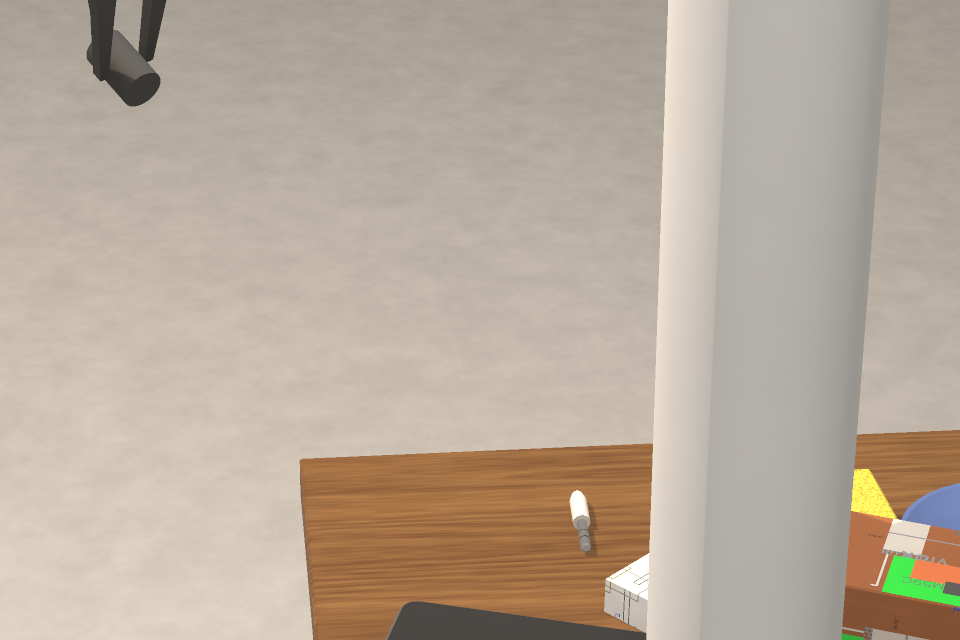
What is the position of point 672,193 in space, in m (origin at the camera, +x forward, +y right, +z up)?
(0.647, 0.054, 0.036)

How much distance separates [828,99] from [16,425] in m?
2.321

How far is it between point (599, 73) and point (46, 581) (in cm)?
177.8

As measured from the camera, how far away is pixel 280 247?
331.7 centimetres

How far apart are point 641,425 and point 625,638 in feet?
5.127

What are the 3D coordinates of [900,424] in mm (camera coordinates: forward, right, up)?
(2868, 527, -131)

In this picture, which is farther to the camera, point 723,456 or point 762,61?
point 723,456

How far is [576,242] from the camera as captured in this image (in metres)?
3.349

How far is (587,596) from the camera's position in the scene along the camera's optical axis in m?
1.351

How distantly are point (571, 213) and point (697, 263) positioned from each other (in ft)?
9.200

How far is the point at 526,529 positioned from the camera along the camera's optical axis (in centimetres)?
141.7

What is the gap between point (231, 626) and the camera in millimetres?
2443

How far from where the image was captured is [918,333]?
10.164 feet

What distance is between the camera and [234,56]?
4.041 metres

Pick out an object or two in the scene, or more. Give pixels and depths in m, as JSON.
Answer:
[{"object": "plug", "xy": [581, 518], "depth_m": 1.414}]

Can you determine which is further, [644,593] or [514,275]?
[514,275]

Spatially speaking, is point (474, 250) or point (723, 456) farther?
point (474, 250)

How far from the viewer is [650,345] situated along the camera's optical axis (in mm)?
3053
